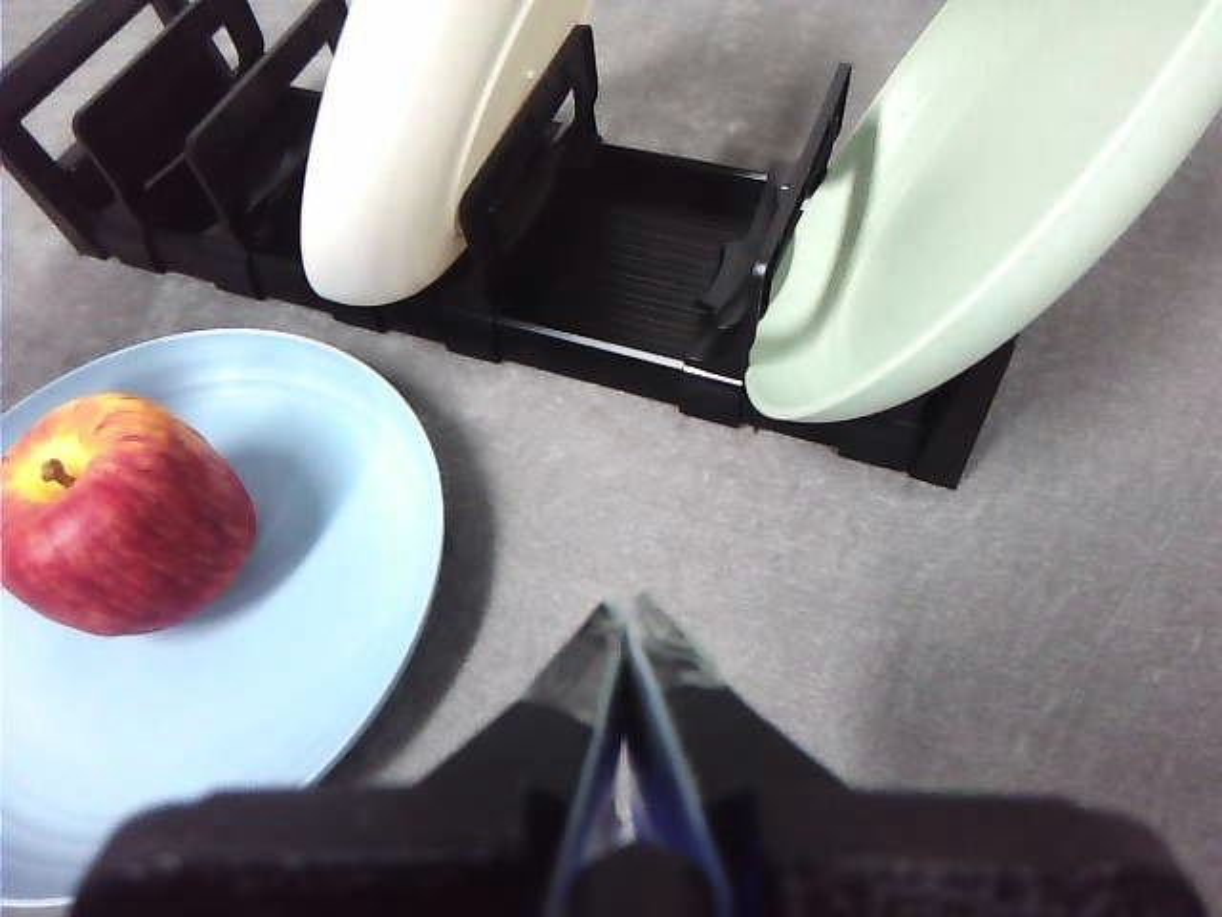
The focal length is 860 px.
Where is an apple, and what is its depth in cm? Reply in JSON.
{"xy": [128, 516], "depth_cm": 24.4}
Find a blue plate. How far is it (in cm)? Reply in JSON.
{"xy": [249, 696], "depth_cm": 27.6}
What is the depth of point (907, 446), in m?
0.288
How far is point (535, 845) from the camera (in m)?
0.062
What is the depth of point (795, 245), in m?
0.339
